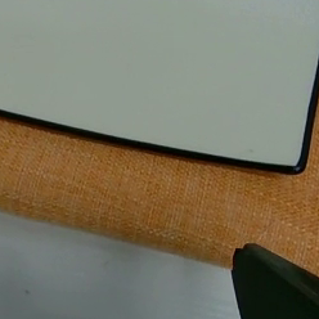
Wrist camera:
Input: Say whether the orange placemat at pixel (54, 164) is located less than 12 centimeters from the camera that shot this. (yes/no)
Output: No.
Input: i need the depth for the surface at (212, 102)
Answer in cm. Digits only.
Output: 23.1
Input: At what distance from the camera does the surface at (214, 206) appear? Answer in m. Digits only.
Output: 0.226
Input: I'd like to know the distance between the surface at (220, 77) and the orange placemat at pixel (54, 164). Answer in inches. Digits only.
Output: 3.3
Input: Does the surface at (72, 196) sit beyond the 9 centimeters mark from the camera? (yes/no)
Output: Yes.
